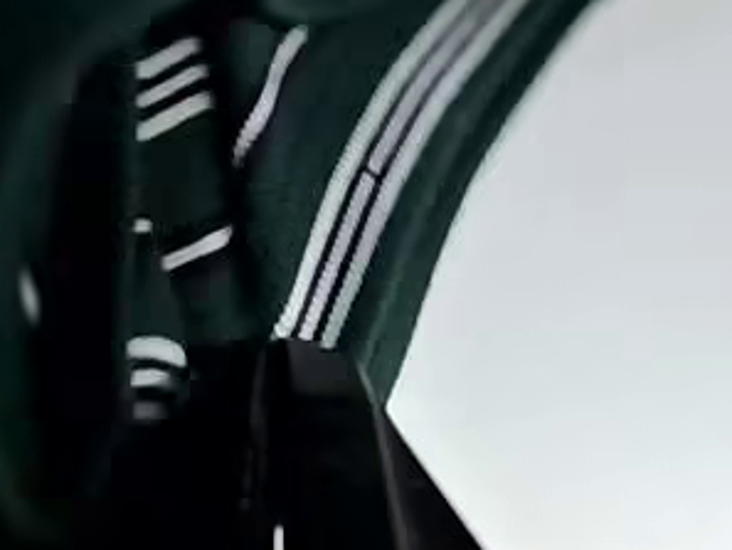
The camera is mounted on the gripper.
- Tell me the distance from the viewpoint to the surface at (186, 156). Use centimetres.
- approximately 11.1 cm
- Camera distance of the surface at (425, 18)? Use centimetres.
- approximately 14.3 cm
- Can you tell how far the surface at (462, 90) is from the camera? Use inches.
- approximately 5.8 in
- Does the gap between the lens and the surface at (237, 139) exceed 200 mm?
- no
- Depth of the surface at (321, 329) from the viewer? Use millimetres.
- approximately 132 mm
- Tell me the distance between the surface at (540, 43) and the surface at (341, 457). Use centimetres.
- approximately 11.4 cm
